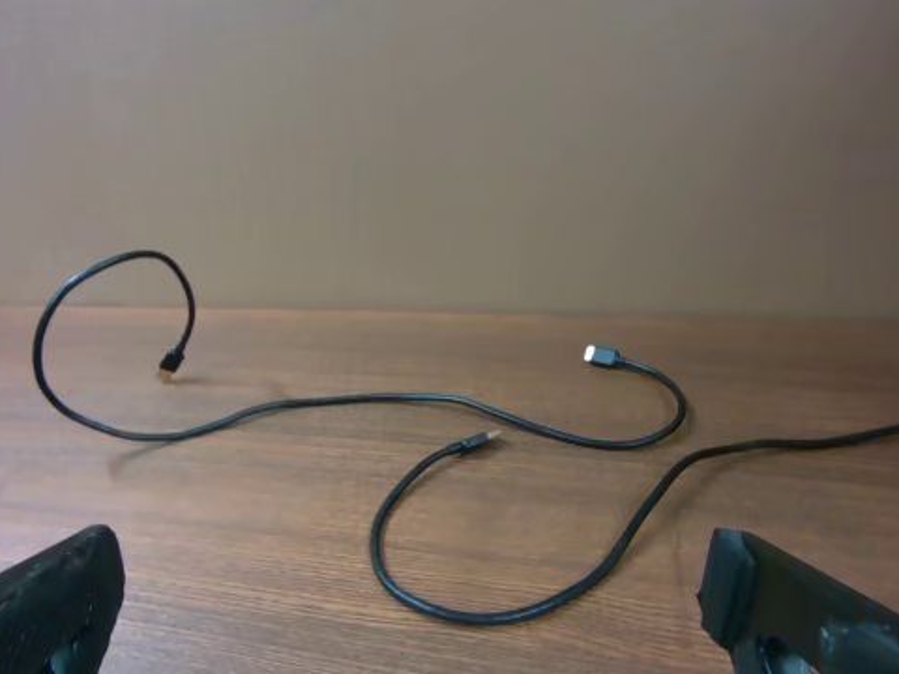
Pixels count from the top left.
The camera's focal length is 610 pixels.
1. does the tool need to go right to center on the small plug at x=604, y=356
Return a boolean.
True
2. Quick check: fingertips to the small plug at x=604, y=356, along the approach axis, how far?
About 39.2 cm, forward only.
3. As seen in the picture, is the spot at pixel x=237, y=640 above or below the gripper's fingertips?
The spot at pixel x=237, y=640 appears below the gripper's fingertips in the picture.
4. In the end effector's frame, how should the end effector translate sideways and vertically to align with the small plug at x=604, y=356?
It's 15.0 cm right and 15.9 cm down.
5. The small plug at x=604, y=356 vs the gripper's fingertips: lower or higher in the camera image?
The small plug at x=604, y=356 is higher in the camera image.
